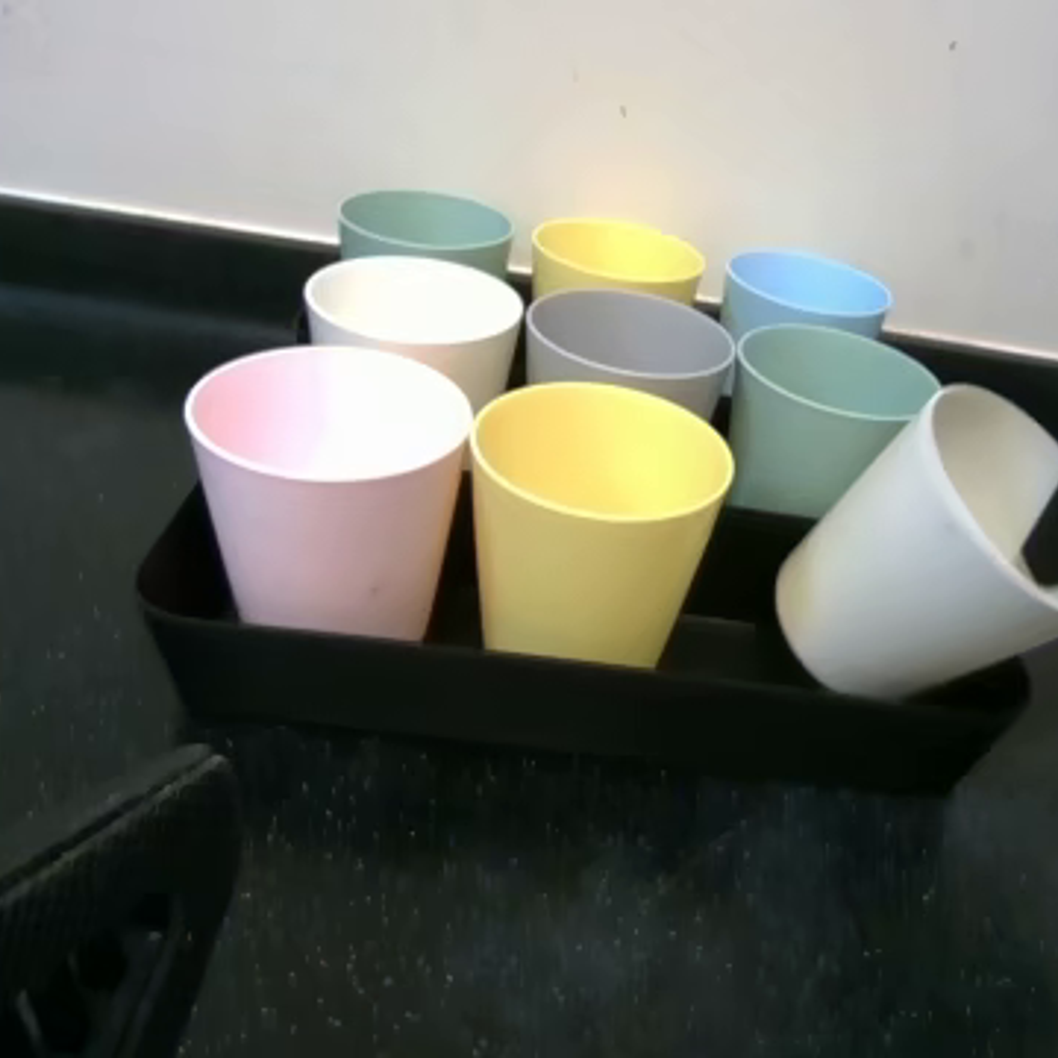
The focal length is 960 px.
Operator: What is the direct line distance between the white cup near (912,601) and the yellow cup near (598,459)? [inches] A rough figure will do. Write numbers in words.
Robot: Four inches
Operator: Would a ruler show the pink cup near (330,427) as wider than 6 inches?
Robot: No
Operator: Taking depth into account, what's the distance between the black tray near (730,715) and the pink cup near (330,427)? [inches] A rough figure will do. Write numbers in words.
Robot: Six inches
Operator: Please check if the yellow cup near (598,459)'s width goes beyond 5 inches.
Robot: No
